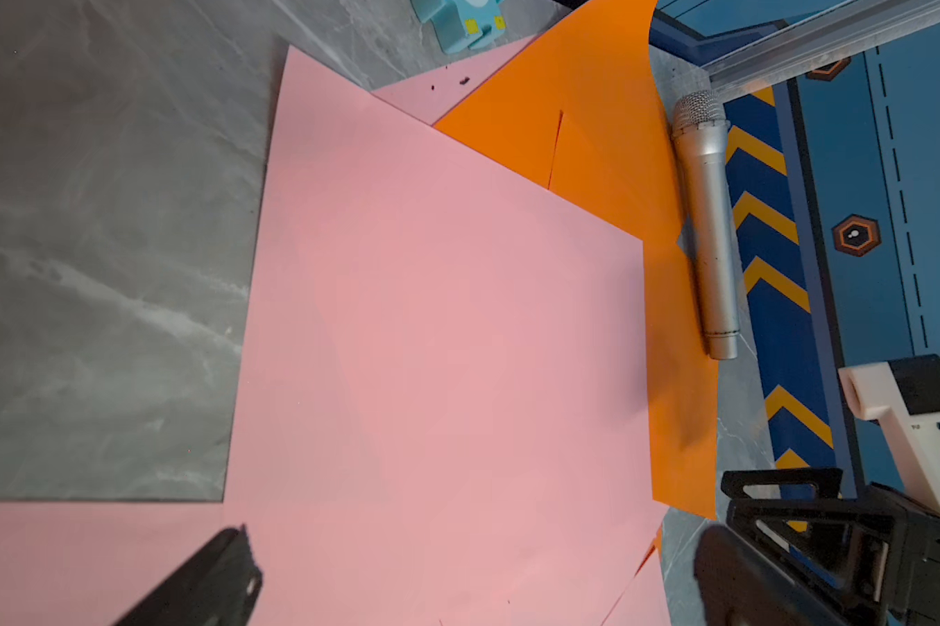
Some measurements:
Between the orange sheet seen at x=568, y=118 and the pink paper seen at x=424, y=95, which lies closer to the gripper fingers? Answer in JSON. -> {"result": "pink paper"}
How far to the left or right of where the gripper is pointing is the silver microphone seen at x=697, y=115 (inches)? Answer in JSON. Positive means right. -> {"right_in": 7.8}
If the gripper moves 10 inches in the direction it points, is it still short of the silver microphone, or not? Answer in JSON. -> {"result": true}
In the gripper frame, how far must I translate up or down so I'm aligned with the silver microphone (inches)? Answer in JSON. Count down as positive. -> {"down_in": -1.2}
